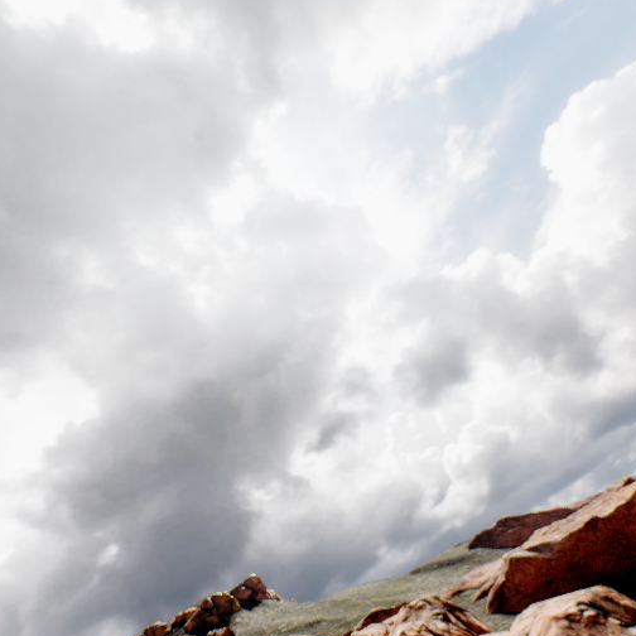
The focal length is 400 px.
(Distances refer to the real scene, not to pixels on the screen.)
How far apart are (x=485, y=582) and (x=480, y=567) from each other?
1145 centimetres

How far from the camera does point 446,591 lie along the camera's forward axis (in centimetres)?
6576

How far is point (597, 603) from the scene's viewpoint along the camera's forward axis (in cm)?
2508

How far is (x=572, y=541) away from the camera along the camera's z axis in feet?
166

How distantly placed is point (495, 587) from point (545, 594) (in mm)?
5765

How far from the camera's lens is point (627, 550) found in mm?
50167

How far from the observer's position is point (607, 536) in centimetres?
5063

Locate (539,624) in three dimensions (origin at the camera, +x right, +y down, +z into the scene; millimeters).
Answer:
(13695, 19267, 25457)

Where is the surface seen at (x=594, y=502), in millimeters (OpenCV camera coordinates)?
(50759, 34600, 76627)

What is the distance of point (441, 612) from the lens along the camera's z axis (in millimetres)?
41938

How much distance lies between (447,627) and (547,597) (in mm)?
18756

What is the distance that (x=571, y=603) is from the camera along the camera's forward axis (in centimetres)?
2558

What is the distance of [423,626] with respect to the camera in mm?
39712

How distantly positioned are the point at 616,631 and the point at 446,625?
23248 mm

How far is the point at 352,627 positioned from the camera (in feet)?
193

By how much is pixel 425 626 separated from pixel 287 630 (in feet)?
133

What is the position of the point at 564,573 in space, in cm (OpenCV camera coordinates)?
(3007, 3173, 5051)
